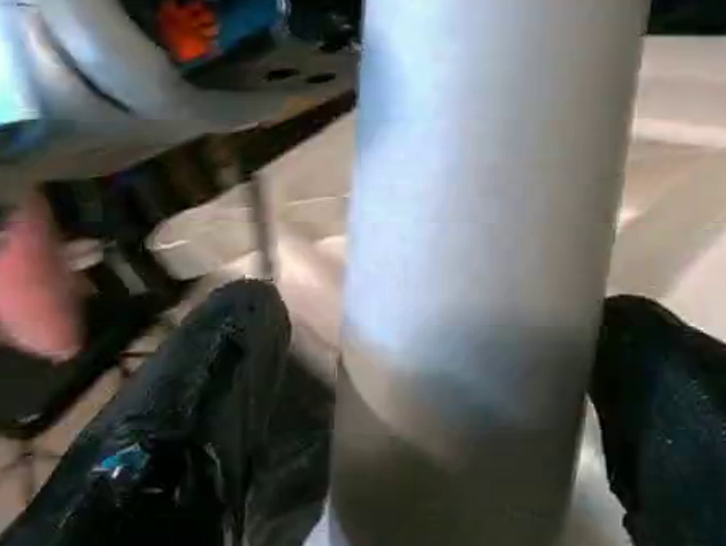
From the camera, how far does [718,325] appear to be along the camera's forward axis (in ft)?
0.887

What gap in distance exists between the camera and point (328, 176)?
514mm

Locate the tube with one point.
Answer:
(491, 209)

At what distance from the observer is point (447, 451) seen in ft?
0.277

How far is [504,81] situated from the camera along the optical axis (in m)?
0.074

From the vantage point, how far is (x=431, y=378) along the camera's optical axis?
0.274ft

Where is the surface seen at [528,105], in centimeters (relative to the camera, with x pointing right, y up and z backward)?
(2.0, 2.0, -7.5)

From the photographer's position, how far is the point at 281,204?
50.7 cm

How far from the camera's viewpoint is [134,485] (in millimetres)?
63

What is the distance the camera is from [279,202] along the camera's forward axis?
0.508 m
